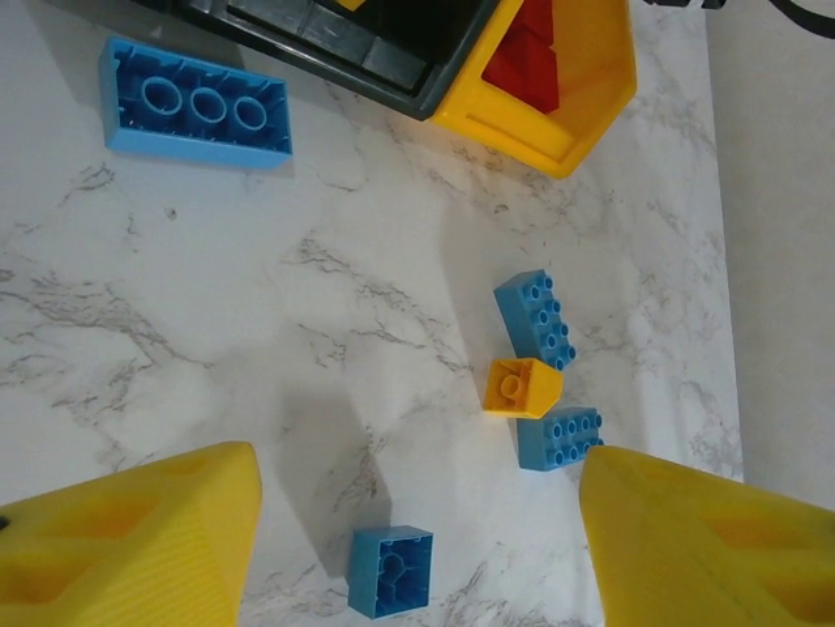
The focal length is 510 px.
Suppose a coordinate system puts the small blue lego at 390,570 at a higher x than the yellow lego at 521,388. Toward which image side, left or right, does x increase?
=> Left
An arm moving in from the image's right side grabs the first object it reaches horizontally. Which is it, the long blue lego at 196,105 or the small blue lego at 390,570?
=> The small blue lego
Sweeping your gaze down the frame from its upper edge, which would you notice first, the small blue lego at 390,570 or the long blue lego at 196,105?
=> The long blue lego
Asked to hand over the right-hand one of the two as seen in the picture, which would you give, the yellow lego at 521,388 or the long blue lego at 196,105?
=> The yellow lego
